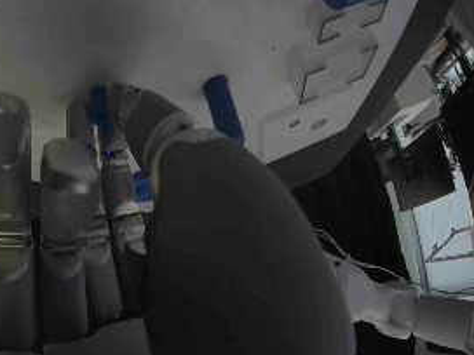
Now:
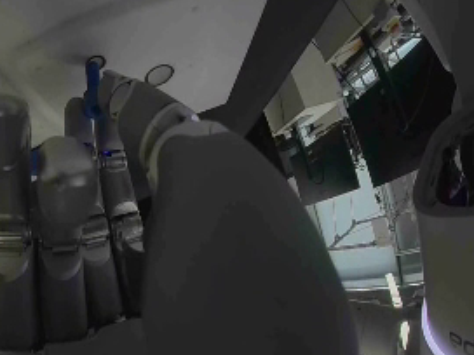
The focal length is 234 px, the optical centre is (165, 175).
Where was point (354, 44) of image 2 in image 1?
[441, 44]
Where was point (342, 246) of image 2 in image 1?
[443, 256]
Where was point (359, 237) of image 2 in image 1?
[459, 247]
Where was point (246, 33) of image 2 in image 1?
[363, 94]
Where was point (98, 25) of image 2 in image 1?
[303, 108]
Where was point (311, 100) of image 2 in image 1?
[405, 100]
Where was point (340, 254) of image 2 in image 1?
[441, 266]
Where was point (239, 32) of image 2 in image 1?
[359, 95]
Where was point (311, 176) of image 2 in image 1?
[408, 180]
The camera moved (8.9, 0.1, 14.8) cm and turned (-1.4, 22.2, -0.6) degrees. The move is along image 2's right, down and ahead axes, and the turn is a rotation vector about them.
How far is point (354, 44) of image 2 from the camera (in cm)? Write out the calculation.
Match in image 1: (441, 44)
Lens distortion: too large to triangulate
Estimated depth ≈ 77.8 cm
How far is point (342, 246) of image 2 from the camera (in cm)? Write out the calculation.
Match in image 1: (443, 256)
Lens distortion: too large to triangulate
Estimated depth ≈ 289.4 cm
